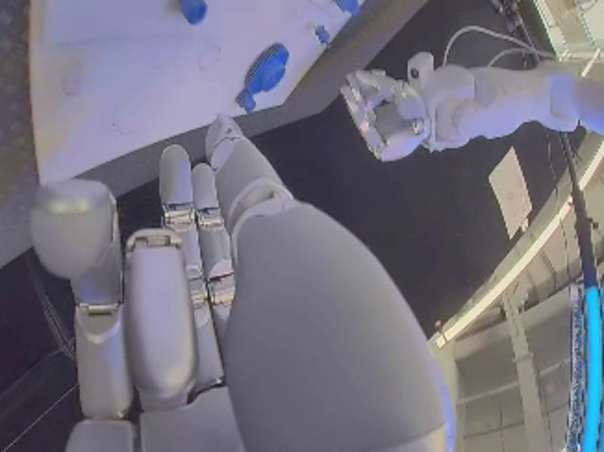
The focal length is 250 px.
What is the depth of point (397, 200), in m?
0.988
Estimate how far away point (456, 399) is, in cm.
222.4
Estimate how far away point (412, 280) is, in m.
1.029
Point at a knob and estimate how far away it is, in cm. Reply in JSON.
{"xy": [264, 71], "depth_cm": 26.0}
